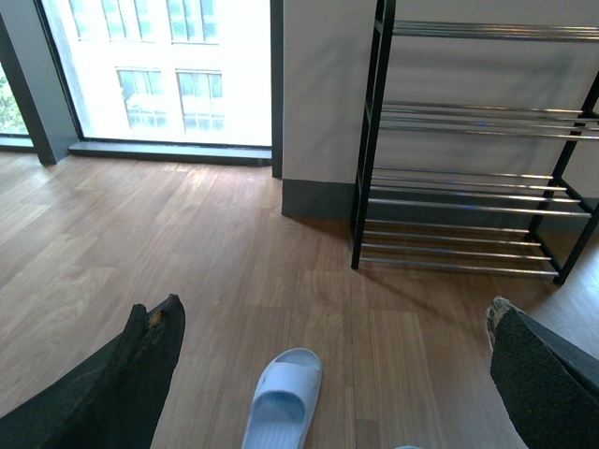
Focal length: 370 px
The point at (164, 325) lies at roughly 0.085 meters from the camera.
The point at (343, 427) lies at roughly 0.572 meters from the camera.
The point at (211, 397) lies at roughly 0.607 meters from the camera.
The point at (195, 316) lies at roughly 0.743 meters from the camera.
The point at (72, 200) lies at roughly 1.133 meters from the camera.
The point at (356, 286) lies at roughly 0.820 meters from the camera.
